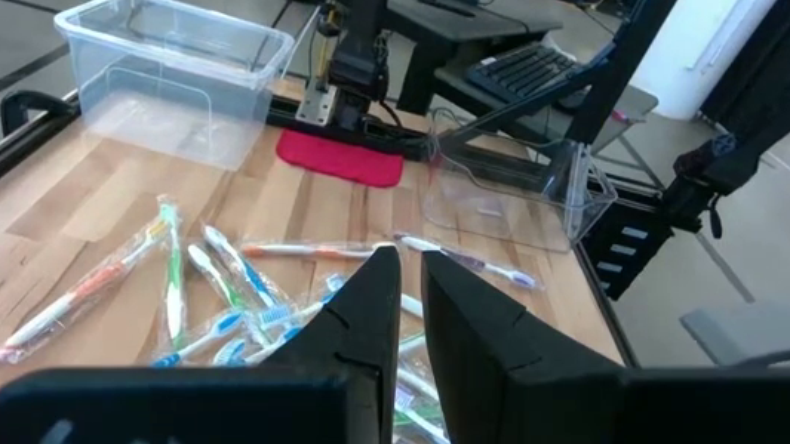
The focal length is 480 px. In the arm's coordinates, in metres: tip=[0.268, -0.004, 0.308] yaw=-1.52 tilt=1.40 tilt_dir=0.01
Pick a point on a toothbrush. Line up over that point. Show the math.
Toothbrush: pixel (226, 323)
Spot straight below the gripper: below the picture
Offset right in the picture ≈ -0.070 m
Offset up in the picture ≈ 0.227 m
Picture right, in the arm's axes = (cos(yaw), sin(yaw)) = (cos(-1.52), sin(-1.52)) = (0.051, -0.999)
Picture up, in the arm's axes = (-sin(yaw), cos(yaw)) = (0.999, 0.051)
Move = offset right × picture right + offset up × picture up = -0.070 × (0.051, -0.999) + 0.227 × (0.999, 0.051) = (0.223, 0.082) m
New position = tip + move = (0.268, -0.004) + (0.223, 0.082) = (0.491, 0.078) m
Length of the move = √(0.223² + 0.082²) = 0.238 m
Already lined up (within 0.02 m)? 0.238 ≥ 0.02, so no
